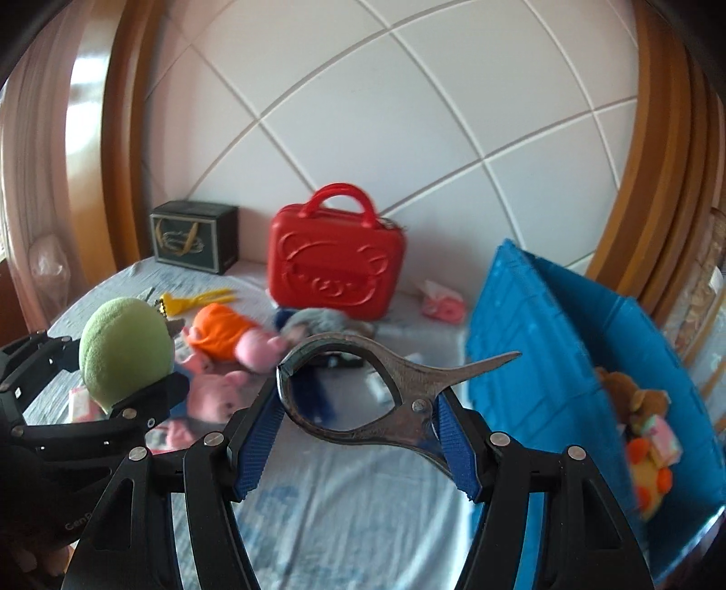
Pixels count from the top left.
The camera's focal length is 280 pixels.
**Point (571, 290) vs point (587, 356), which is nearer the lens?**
point (587, 356)

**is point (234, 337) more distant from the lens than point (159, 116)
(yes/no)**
no

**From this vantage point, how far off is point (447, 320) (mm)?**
729 mm

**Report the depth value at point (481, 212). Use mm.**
665 mm

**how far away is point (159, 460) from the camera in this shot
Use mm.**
64 mm

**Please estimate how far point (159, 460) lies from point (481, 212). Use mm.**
783 mm

